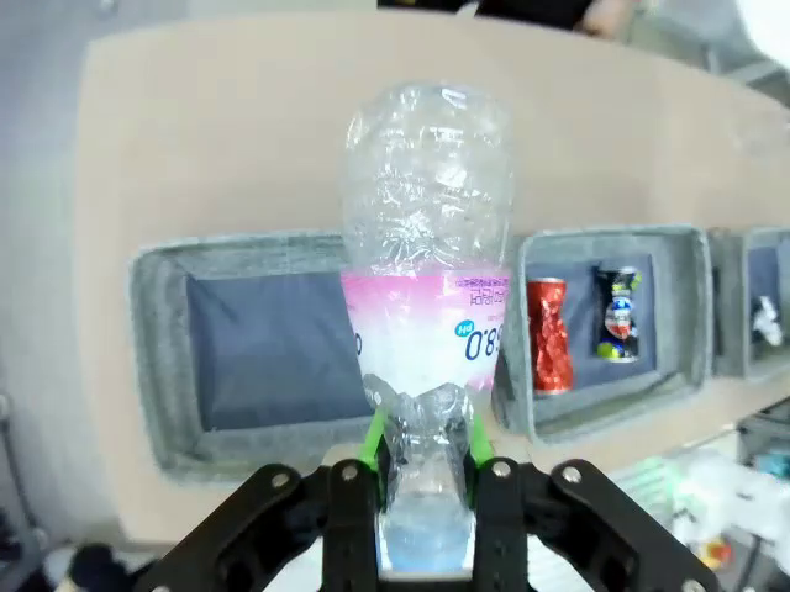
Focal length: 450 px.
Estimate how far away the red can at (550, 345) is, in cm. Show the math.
Physical size ≈ 12.2 cm
Edge pixels: (545, 277), (554, 393)
Size in the image = √((554 - 545)² + (393 - 277)²) = 116 px
Distance from the camera = focal length · physical size / size in the image = 450 · 12.2 / 116 = 47.3 cm
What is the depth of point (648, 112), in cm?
53.1
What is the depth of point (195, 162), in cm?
42.0
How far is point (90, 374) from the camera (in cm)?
40.2
